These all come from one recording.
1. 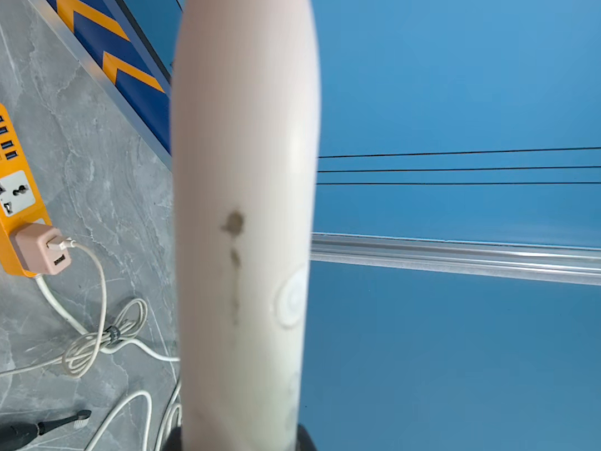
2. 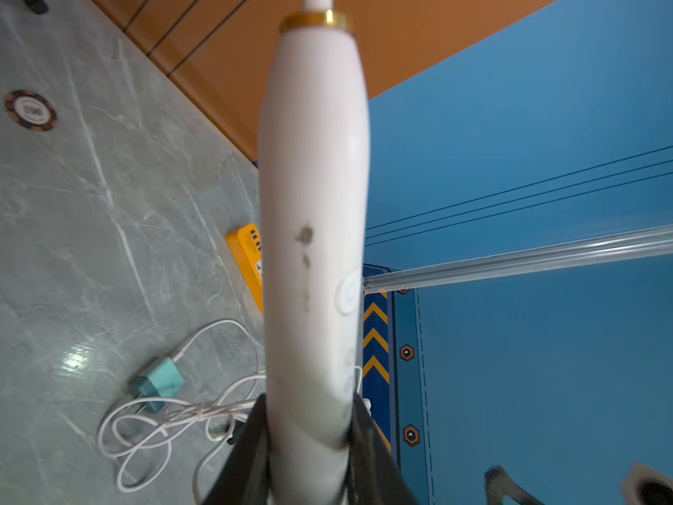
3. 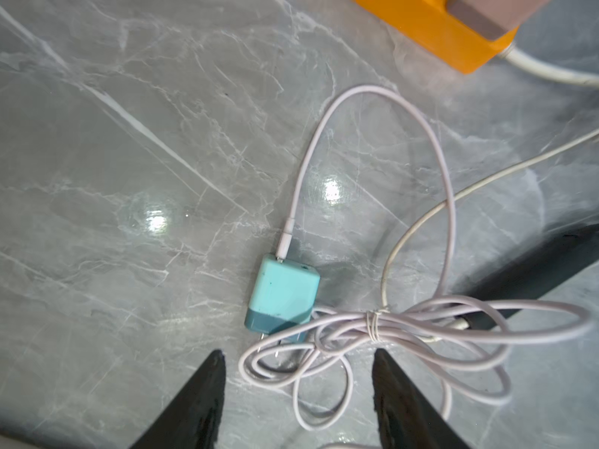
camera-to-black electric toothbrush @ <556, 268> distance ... 7.5 inches
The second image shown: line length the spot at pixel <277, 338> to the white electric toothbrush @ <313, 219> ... 1.0 inches
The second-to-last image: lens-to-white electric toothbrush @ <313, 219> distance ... 2.0 inches
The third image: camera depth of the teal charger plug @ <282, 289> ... 6.4 inches
